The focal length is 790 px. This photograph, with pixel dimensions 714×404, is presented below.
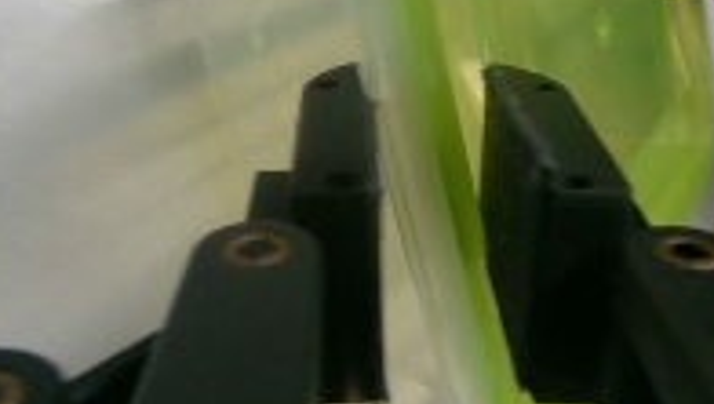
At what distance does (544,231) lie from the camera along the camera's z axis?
8.1cm

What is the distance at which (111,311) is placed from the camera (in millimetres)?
125

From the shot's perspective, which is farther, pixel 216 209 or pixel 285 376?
pixel 216 209

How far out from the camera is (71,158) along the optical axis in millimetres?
127

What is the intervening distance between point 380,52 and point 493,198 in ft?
0.08

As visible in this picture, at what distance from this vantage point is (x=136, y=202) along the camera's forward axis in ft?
0.44

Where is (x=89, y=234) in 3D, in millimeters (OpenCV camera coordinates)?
(-42, 5, 125)

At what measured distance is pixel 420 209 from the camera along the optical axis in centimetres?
10.7

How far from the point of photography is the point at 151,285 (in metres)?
0.13

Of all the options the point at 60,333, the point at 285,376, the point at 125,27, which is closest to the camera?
the point at 285,376

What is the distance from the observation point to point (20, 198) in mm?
119

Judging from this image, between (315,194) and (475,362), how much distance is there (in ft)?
0.15

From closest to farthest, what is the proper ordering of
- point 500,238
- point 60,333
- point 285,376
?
point 285,376
point 500,238
point 60,333

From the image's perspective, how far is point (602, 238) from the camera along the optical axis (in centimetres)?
8.0

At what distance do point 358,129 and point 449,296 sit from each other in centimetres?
2.8

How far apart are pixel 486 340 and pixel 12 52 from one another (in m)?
0.09

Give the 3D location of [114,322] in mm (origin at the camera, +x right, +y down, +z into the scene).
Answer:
(-37, 18, 124)

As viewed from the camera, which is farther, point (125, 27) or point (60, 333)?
point (125, 27)

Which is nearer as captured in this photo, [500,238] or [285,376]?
[285,376]

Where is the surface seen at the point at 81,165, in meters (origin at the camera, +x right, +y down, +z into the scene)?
(-0.044, -0.006, 0.128)

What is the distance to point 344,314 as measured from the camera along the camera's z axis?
8.3 centimetres

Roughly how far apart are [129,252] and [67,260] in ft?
0.04

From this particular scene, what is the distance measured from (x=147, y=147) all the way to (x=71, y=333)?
1.37 inches
